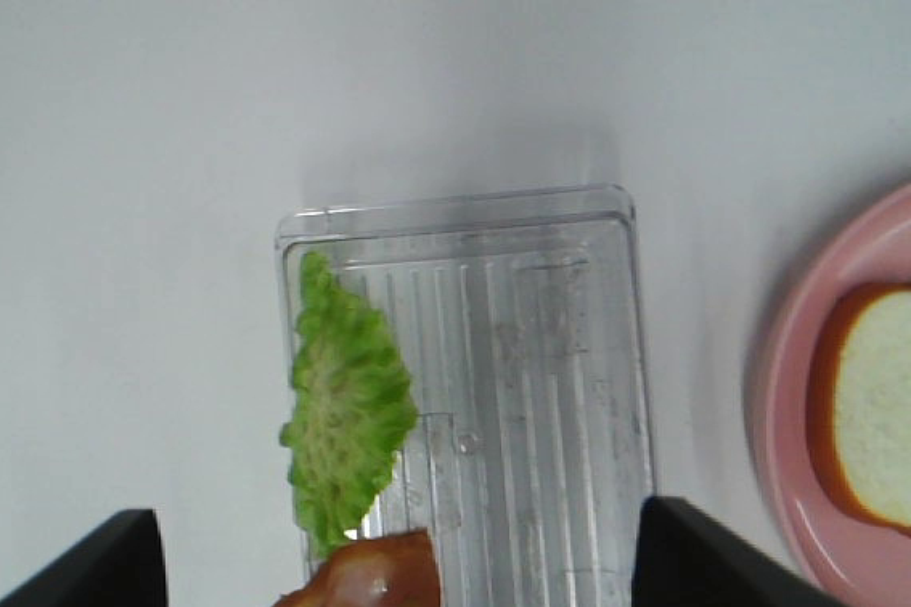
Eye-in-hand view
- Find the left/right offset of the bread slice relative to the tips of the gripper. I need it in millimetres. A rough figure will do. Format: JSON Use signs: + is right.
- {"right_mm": 184}
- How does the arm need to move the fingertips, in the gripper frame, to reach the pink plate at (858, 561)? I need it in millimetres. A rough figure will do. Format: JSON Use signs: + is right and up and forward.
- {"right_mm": 193, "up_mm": -125, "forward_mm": 172}
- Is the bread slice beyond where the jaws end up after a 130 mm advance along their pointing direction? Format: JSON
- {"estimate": true}
